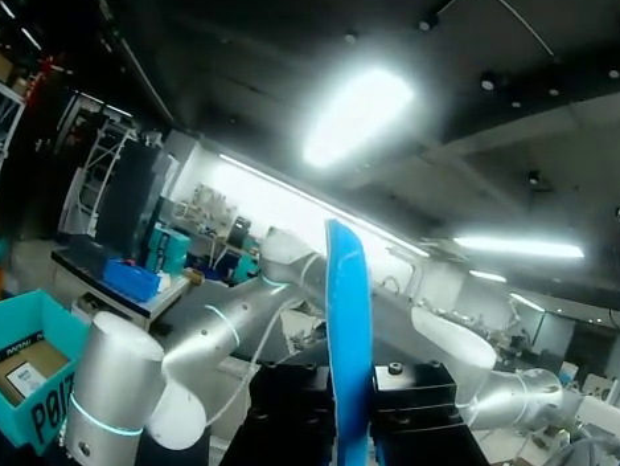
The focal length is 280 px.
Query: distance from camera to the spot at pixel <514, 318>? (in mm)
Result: Approximately 4421 mm.
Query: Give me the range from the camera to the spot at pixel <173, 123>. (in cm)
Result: Approximately 454.2 cm.
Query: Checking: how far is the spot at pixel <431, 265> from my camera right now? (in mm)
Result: Approximately 5416 mm.
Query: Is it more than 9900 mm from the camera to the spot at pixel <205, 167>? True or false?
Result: False.
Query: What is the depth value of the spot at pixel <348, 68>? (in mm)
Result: Approximately 2218 mm.
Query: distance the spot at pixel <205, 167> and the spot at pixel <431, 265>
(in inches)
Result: Approximately 196.0 in.
